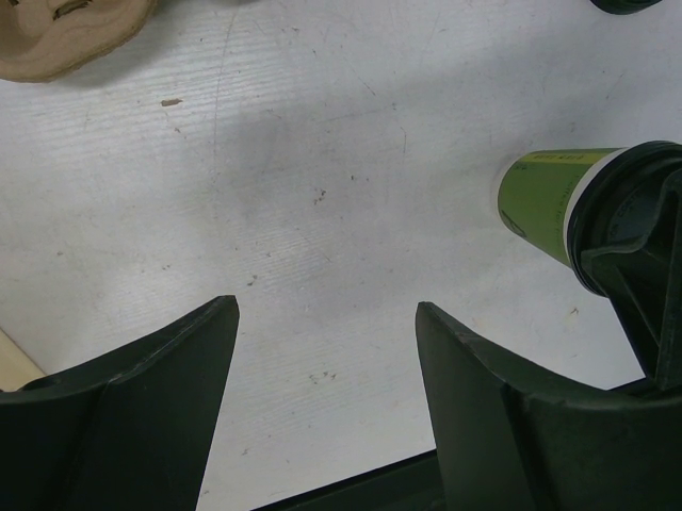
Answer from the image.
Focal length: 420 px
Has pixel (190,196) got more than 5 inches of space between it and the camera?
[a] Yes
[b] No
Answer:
a
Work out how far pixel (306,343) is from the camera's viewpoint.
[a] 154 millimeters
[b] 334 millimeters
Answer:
b
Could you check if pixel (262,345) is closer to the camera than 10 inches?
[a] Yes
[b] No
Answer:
b
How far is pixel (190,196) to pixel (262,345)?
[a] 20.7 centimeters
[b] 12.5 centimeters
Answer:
b
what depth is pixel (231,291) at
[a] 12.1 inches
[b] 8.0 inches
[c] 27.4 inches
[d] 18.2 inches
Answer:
a
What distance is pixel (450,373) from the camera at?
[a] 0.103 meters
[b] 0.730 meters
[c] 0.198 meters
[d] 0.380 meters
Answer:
a
